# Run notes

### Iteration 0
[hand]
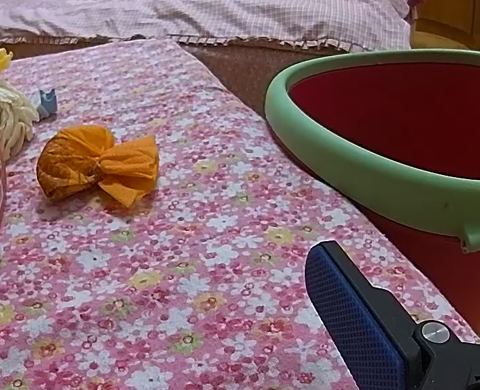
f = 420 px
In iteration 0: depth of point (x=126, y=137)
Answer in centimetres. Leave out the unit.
26.6
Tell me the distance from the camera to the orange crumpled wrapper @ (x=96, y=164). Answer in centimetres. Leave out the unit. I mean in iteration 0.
21.3

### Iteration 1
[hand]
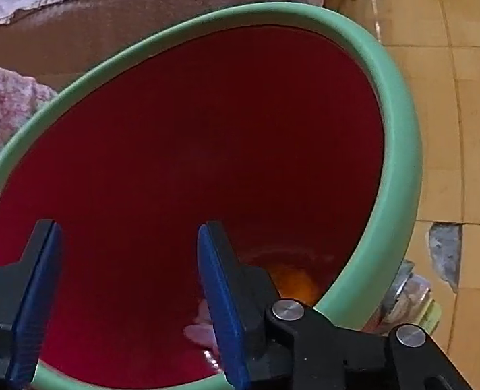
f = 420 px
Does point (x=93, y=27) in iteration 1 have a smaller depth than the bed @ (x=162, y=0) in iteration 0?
yes
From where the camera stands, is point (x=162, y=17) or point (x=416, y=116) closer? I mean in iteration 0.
point (x=416, y=116)
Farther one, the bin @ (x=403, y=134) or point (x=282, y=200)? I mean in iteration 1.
point (x=282, y=200)
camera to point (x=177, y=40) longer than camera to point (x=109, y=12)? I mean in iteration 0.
no
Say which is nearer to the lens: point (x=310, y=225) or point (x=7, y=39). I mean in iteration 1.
point (x=310, y=225)
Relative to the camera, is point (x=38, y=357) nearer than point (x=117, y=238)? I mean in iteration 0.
yes
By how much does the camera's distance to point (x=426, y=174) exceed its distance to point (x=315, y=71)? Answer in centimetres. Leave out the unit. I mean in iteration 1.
57.1
